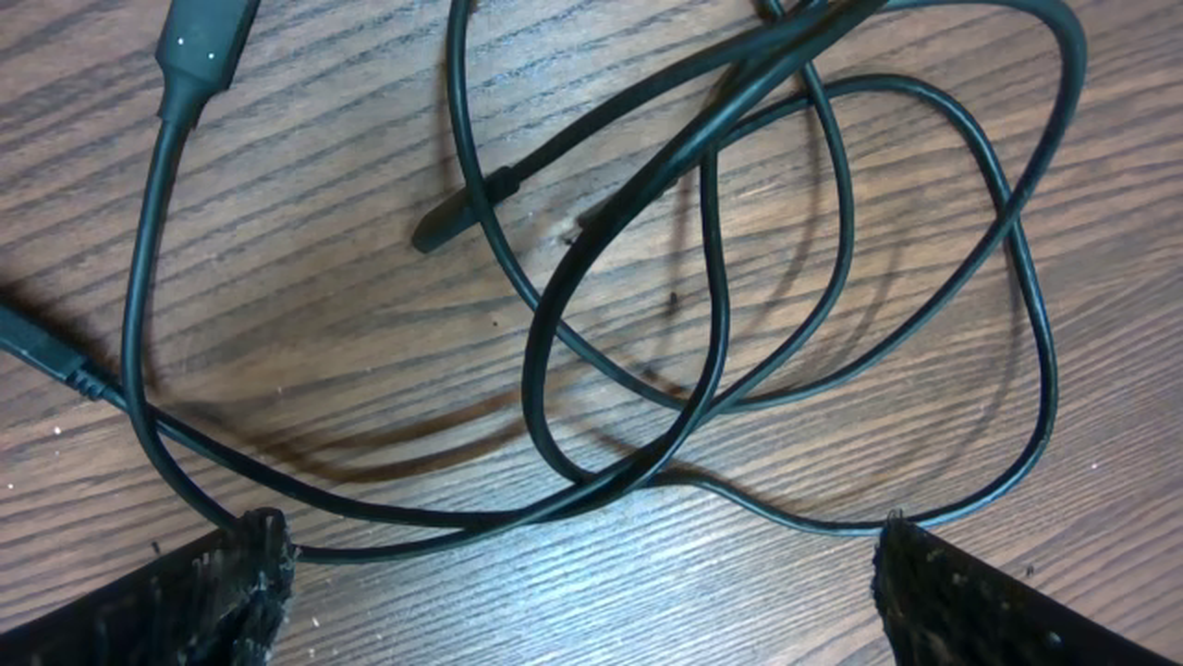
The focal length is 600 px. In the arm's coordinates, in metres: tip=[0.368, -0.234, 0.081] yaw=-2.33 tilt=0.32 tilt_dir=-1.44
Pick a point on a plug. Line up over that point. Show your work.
Plug: pixel (207, 26)
Going straight down, the gripper lands at: (532, 392)
Error right in the image ≈ -0.073 m
Error up in the image ≈ 0.091 m
Image right, in the arm's axes = (cos(yaw), sin(yaw)) = (cos(-2.33), sin(-2.33)) = (-0.688, -0.725)
Image up, in the arm's axes = (-sin(yaw), cos(yaw)) = (0.725, -0.688)
Move = error right * image right + error up * image up = -0.073 * (-0.688, -0.725) + 0.091 * (0.725, -0.688) = (0.116, -0.010) m
Target = tip + move = (0.368, -0.234) + (0.116, -0.010) = (0.484, -0.244) m
Length of the move = sqrt(0.116^2 + (-0.010)^2) = 0.116 m
Already lined up (within 0.02 m)? 0.116 >= 0.02, so no
